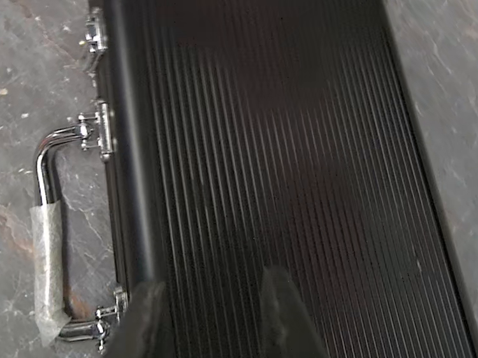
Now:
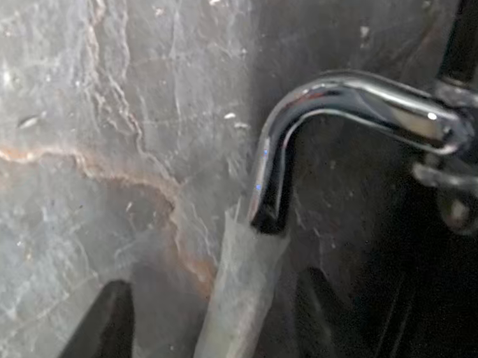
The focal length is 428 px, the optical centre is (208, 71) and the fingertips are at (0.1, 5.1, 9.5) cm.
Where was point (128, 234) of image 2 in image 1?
out of view
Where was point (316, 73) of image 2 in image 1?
[54, 141]
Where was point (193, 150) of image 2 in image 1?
[9, 189]
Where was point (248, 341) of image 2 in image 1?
[52, 258]
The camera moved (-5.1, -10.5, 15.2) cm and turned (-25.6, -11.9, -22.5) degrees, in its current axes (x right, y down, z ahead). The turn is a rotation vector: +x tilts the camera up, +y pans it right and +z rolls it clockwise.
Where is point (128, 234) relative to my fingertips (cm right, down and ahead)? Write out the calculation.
Same point in image 1: out of view, so can't triangulate
Depth ≈ 10.6 cm
Right of the camera ≈ -2.0 cm
Down from the camera ≈ 3.8 cm
Offset = (right, down, depth) - fingertips = (-2.0, 3.8, 10.6) - (0.1, 5.1, 9.5) = (-2.1, -1.3, 1.1) cm
Between the fingers? no
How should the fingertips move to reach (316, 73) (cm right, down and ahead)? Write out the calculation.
Same point in image 1: (54, 141)
Lens distortion: small, but non-square pixels can throw off triangulation
Depth ≈ 10.5 cm
Right of the camera = (x - centre x) · depth / focal length = (316 - 208) · 10.5 / 428 = 2.6 cm
Down from the camera = (y - centre y) · depth / focal length = (73 - 71) · 10.5 / 428 = 0.0 cm
Offset = (right, down, depth) - fingertips = (2.6, 0.0, 10.5) - (0.1, 5.1, 9.5) = (2.5, -5.1, 1.0) cm
Between the fingers? no
